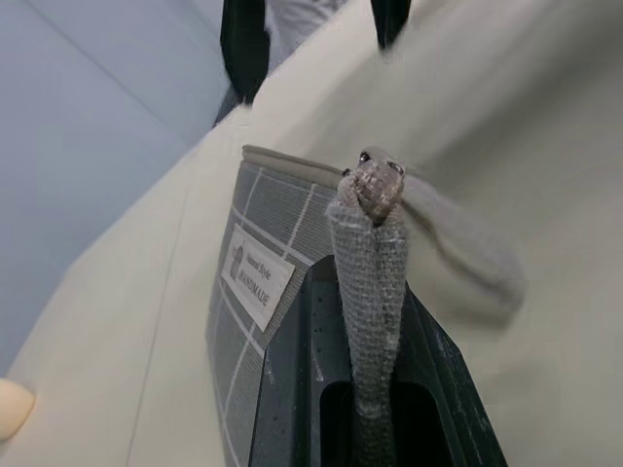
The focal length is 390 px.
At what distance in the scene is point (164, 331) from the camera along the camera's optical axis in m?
0.32

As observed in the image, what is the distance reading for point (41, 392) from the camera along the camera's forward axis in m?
0.44

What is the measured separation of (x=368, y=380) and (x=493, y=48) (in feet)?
0.83

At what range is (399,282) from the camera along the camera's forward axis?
0.06 m

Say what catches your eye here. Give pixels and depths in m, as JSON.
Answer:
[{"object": "small white label", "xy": [256, 276], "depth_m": 0.163}]

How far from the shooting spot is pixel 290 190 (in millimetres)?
153

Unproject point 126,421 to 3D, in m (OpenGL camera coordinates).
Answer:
(-0.133, -0.134, -0.273)

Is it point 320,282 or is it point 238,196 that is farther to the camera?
point 238,196

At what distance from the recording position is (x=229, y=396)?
0.551ft

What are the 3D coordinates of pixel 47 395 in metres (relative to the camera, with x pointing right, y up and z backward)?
(-0.295, -0.180, -0.424)

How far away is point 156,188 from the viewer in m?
0.68

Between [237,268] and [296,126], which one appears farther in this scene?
[296,126]

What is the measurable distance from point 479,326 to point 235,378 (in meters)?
0.10

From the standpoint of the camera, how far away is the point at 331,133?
0.33 metres

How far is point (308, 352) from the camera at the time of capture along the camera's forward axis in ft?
0.20

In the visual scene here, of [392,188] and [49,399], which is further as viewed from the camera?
[49,399]

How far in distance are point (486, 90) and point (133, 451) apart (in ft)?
1.01

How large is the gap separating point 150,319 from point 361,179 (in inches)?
13.38
